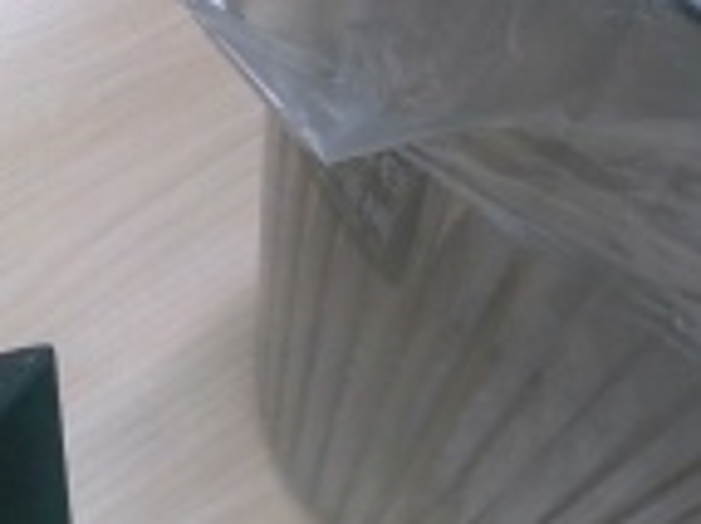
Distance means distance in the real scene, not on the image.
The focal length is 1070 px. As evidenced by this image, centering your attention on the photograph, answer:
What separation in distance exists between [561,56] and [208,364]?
25.5 cm

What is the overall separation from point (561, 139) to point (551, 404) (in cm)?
7.9

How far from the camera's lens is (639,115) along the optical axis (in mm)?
120

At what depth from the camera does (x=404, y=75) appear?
0.13 metres

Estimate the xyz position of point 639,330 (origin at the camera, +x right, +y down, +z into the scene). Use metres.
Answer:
(0.046, 0.011, 0.168)

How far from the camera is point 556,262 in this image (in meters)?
0.16

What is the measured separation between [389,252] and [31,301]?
20.5cm

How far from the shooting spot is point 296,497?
1.106 ft

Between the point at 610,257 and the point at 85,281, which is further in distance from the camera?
the point at 85,281

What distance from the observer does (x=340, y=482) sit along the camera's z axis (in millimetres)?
296

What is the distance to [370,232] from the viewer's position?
0.629 ft

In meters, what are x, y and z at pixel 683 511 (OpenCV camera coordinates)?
(0.070, 0.053, 0.221)

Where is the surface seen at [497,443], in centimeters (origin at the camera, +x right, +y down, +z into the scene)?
(3.0, 3.8, 21.8)

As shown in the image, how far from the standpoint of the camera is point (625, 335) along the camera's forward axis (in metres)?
0.17

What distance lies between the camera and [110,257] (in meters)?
0.37

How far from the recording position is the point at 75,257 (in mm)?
372

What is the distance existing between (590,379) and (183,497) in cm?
18.4
